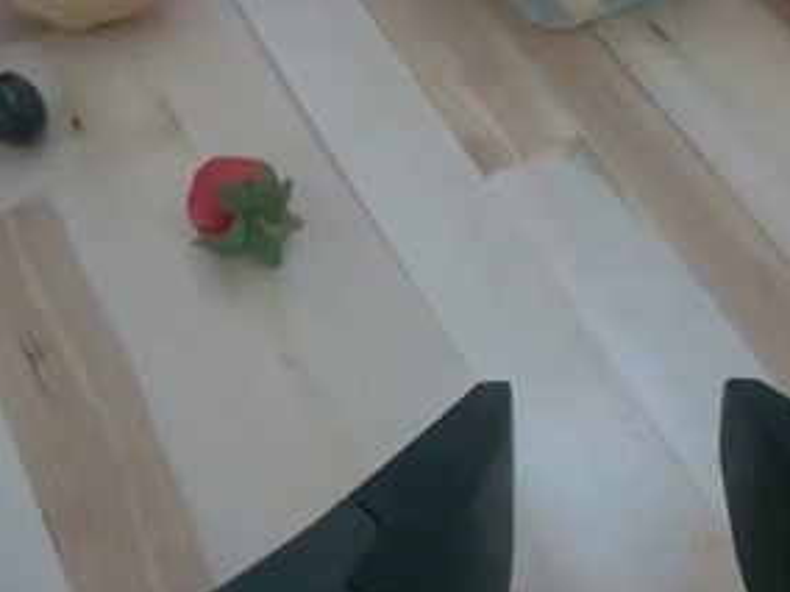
- gripper aperture needed for the strawberry seen at (237, 198)? No need to be exact.
- 0.04 m.
- How far does the strawberry seen at (237, 198) sit from the small dark berry seen at (9, 109)?
[a] 0.10 m
[b] 0.15 m
[c] 0.23 m
[d] 0.34 m
- a
